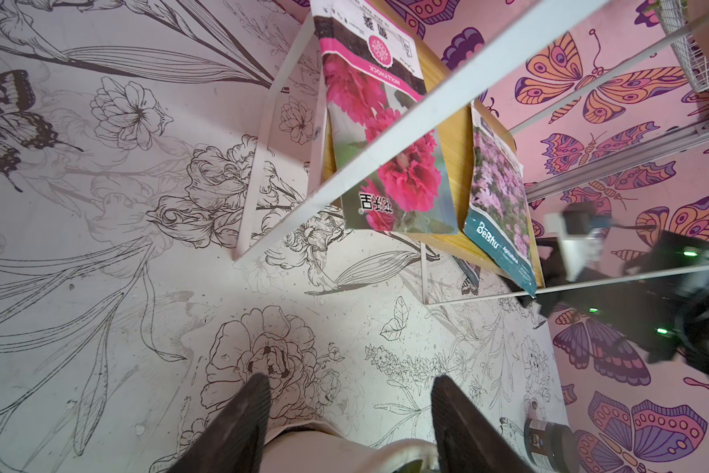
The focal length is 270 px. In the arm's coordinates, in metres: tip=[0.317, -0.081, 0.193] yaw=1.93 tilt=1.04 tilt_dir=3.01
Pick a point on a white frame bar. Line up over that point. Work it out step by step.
White frame bar: at (552, 17)
Where the gripper would land: (220, 371)
Error right in the image ≈ -0.005 m (measured parallel to the ground, though from here the point appears right of the landing spot)
Error up in the image ≈ 0.078 m
Image right, in the arm's axes = (cos(yaw), sin(yaw)) = (cos(1.93), sin(1.93)) = (-0.352, 0.936)
Image up, in the arm's axes = (-sin(yaw), cos(yaw)) = (-0.936, -0.352)
Move = error right × image right + error up × image up = -0.005 × (-0.352, 0.936) + 0.078 × (-0.936, -0.352) = (-0.071, -0.032) m
New position = tip + move = (0.317, -0.081) + (-0.071, -0.032) = (0.246, -0.113) m
Length of the move = √((-0.071)² + (-0.032)²) = 0.078 m
Lined up already (within 0.02 m)? 0.078 ≥ 0.02, so no
